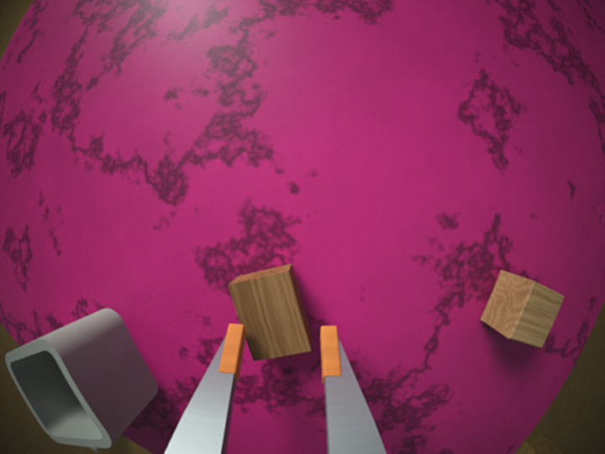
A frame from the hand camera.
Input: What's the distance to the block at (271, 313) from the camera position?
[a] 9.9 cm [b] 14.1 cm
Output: b
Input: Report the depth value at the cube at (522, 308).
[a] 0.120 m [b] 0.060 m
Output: a
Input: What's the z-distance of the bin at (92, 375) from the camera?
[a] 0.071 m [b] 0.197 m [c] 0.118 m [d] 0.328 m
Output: c
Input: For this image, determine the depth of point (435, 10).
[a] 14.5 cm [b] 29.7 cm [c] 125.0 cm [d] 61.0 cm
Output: a
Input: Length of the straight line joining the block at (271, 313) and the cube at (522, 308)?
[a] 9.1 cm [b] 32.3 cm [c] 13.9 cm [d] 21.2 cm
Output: c
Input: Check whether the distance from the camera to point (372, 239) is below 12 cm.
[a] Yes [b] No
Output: b
